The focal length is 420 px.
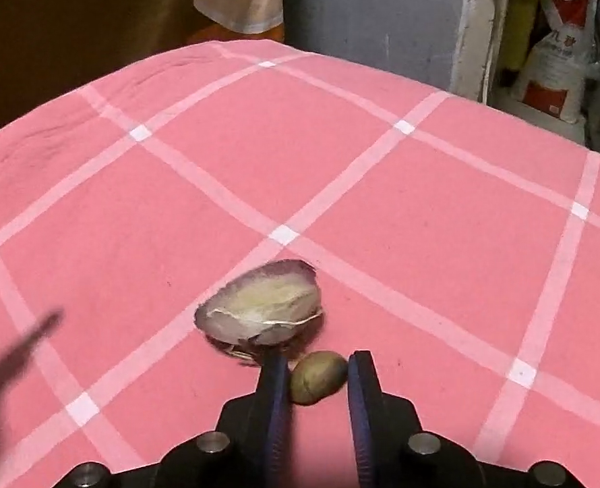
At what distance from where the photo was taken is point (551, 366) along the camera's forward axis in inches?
4.73

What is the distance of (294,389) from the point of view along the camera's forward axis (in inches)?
4.61

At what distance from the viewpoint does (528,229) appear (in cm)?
16.6

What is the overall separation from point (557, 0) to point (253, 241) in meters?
1.402

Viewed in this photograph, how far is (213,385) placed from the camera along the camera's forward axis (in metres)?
0.121

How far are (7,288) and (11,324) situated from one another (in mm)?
21

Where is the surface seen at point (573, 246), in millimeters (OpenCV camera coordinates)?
(124, 0, 158)

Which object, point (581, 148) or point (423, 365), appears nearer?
point (423, 365)

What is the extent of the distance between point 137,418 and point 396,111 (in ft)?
0.670

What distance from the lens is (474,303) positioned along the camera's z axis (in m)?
0.142

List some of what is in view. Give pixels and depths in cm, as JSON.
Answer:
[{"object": "pink checked tablecloth", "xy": [451, 225], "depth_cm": 17.0}, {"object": "purple-edged onion peel", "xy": [260, 304], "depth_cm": 12.3}]

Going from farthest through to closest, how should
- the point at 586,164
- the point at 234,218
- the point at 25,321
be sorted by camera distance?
the point at 586,164 → the point at 234,218 → the point at 25,321

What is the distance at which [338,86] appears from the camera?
0.802 feet

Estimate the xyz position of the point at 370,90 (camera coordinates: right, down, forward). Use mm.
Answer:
(43, -96, 244)

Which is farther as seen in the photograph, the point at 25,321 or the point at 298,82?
the point at 298,82

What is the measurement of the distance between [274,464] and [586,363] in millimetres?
116

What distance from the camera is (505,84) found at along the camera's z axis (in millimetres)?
1296

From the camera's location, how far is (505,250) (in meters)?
0.159
